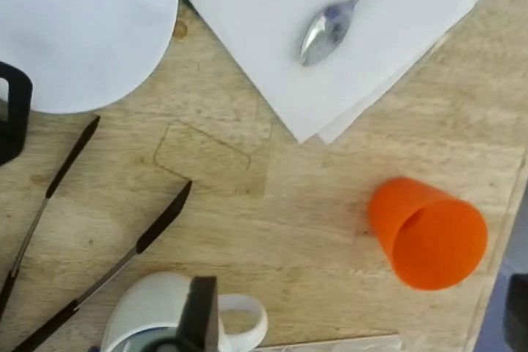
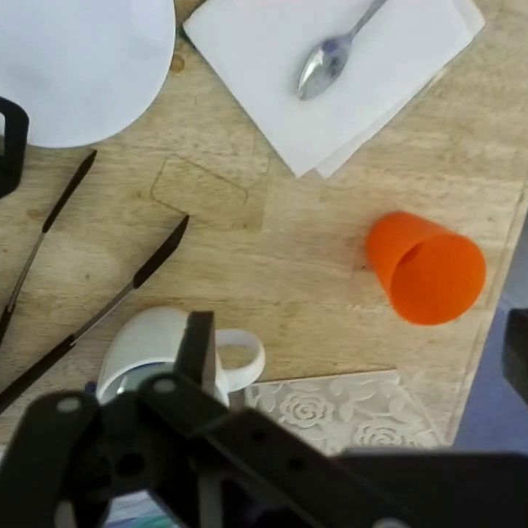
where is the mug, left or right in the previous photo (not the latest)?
Left.
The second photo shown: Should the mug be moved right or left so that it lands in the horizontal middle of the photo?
Right.
